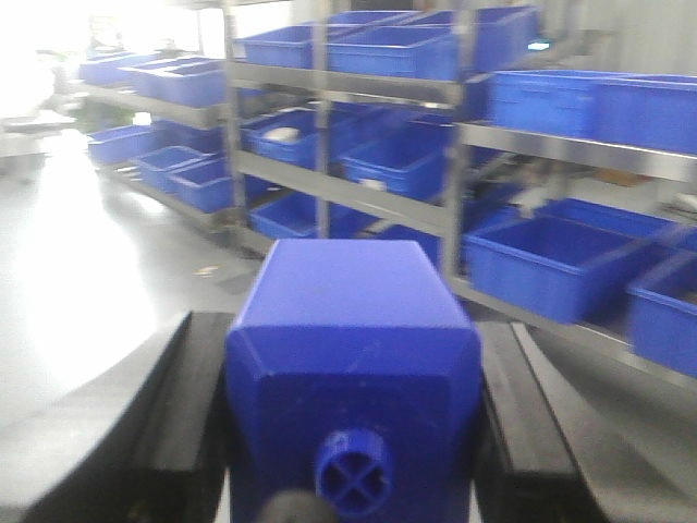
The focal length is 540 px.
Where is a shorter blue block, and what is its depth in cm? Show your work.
Position in the image: (349, 349)
Opposite edges: (227, 381), (480, 381)
Apparent size = 480 - 227 = 253 px
True size ≈ 4.2 cm
Distance = focal length · true size / apparent size = 540 · 4.2 / 253 = 9.0 cm
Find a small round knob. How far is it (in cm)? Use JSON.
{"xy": [351, 472], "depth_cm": 8.2}
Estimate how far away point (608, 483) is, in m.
0.067
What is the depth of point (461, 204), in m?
1.730
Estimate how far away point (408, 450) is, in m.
0.086
